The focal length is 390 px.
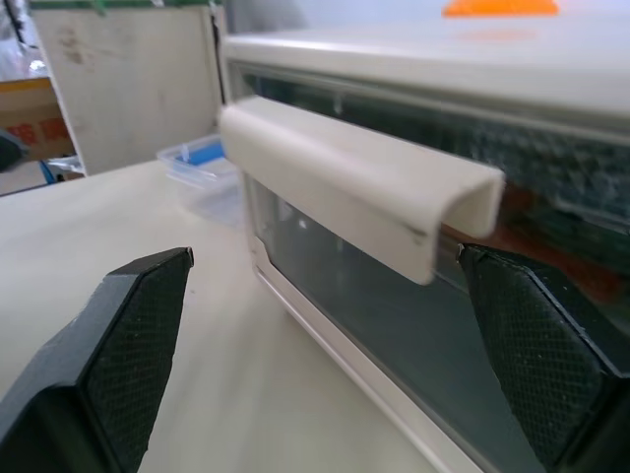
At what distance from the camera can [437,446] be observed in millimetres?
168

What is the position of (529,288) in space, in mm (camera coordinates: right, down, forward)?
(41, 10, 72)

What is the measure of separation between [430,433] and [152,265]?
0.149 m

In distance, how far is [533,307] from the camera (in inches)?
2.76

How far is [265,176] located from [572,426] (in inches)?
5.22

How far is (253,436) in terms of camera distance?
22.3cm

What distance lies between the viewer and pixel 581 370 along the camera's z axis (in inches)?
2.33

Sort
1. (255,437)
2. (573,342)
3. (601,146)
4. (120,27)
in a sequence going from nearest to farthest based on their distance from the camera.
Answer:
1. (573,342)
2. (601,146)
3. (255,437)
4. (120,27)

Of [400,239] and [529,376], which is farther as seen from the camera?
[400,239]

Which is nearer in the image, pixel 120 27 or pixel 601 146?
pixel 601 146

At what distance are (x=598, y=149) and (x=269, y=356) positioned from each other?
0.761 ft

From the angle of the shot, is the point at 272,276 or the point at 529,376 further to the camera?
the point at 272,276

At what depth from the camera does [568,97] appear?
87 millimetres

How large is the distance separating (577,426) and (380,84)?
115mm

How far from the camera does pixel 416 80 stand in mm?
121

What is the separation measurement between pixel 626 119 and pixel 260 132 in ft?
0.382

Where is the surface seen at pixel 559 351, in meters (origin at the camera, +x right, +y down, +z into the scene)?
(0.042, 0.019, 0.064)

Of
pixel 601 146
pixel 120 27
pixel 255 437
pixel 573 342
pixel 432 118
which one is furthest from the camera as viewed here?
pixel 120 27

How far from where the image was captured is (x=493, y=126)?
0.367 ft

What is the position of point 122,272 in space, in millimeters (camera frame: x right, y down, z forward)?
(-37, 7, 77)

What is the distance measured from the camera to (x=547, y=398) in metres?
0.067

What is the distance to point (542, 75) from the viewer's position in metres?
0.089

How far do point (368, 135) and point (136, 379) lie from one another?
0.102m
